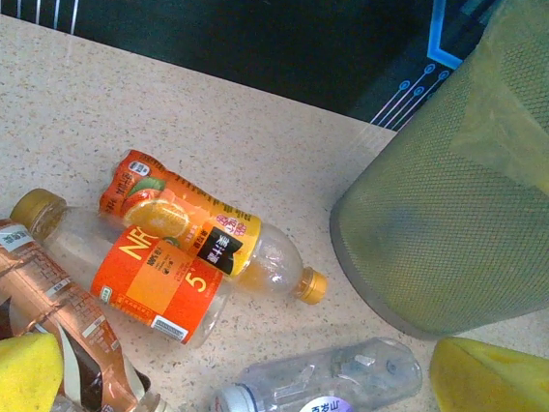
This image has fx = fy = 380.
<question>With respect to the picture, does the juice bottle located at column 155, row 198 head down or up to reach the orange-label bottle located at column 146, row 278?</question>
<answer>Down.</answer>
<question>Along the image's horizontal axis, which side of the juice bottle located at column 155, row 198 do the jaws fall on?</question>
<answer>Right.</answer>
<question>If the gripper wants to steer clear of the orange-label bottle located at column 146, row 278, which way should it move laterally?</question>
<answer>Right.</answer>
